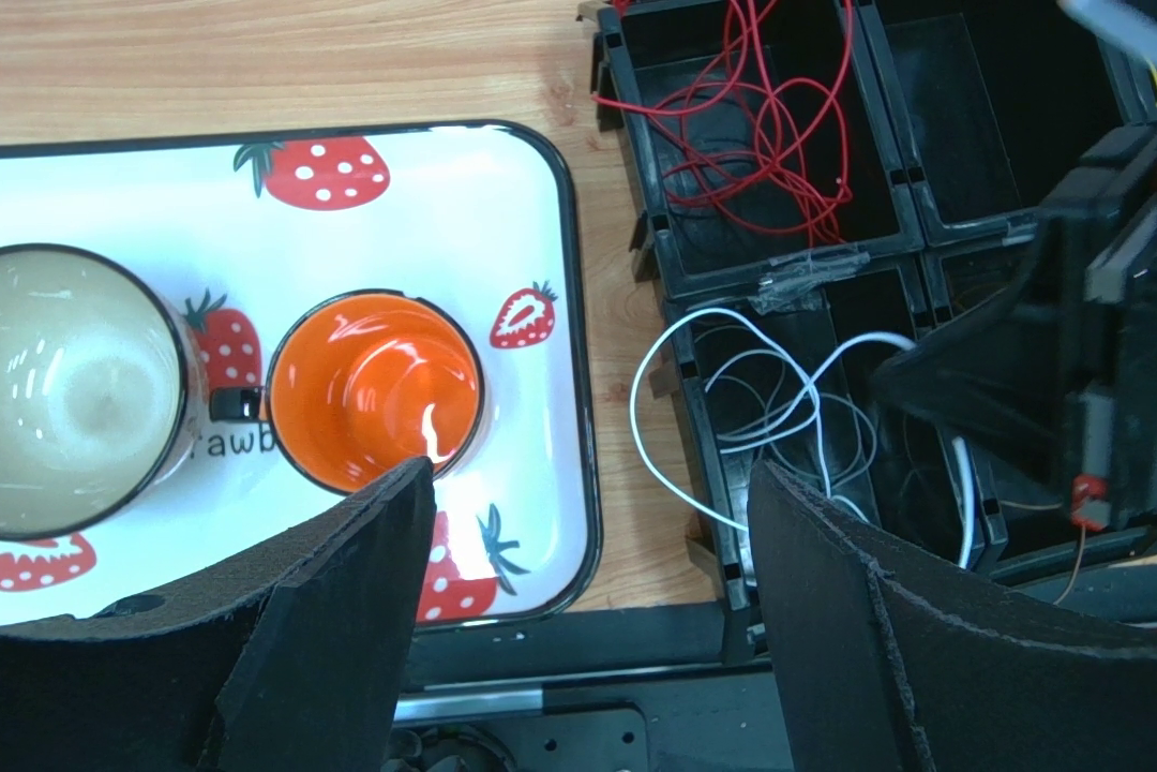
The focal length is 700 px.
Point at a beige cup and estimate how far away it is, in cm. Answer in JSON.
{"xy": [36, 386], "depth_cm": 33.8}
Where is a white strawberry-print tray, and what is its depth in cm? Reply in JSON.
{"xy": [542, 209], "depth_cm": 38.2}
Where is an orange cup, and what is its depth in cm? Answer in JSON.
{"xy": [376, 386], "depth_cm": 36.1}
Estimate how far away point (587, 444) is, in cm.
37.0
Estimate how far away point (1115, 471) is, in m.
0.18
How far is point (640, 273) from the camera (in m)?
0.37
